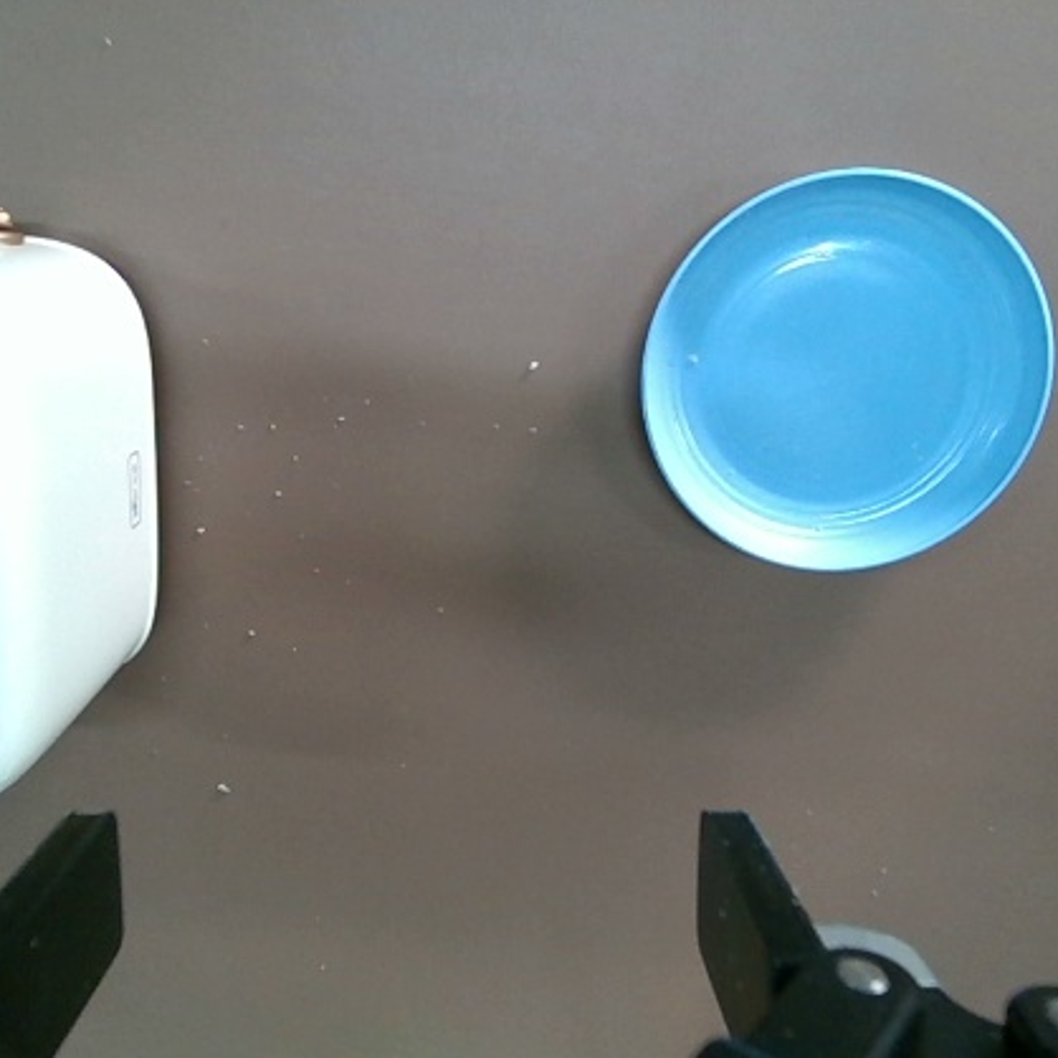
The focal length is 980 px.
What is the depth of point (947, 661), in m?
0.54
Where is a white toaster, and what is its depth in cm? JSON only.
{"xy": [36, 502], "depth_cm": 37.8}
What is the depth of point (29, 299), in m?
0.39
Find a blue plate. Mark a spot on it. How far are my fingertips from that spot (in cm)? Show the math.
Where the fingertips would meet: at (412, 831), depth: about 16.4 cm
Blue plate: at (846, 368), depth: about 49.3 cm
Ahead = object depth - fingertip depth = 49.3 - 16.4 = 32.9 cm
Right of the fingertips: about 19.8 cm
Down from the fingertips: about -10.9 cm
Straight-line distance = sqrt(ahead^2 + right^2 + down^2) = sqrt(32.9^2 + 19.8^2 + (-10.9)^2) = 39.9 cm
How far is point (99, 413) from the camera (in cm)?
43.4
